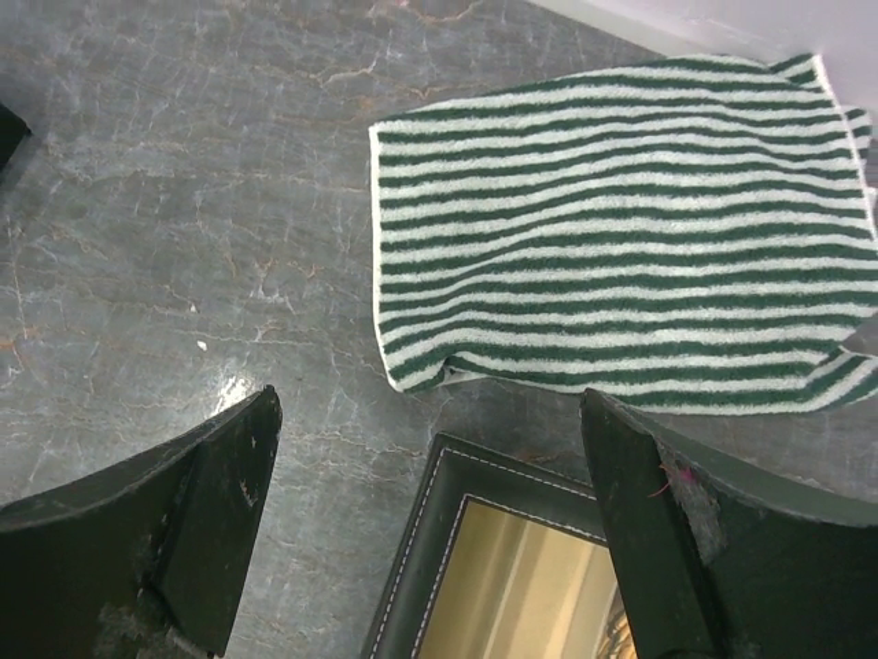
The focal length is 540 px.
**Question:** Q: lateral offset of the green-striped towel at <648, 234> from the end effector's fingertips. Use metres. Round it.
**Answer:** 0.15 metres to the right

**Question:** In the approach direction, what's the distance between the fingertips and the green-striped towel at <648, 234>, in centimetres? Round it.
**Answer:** 20 centimetres

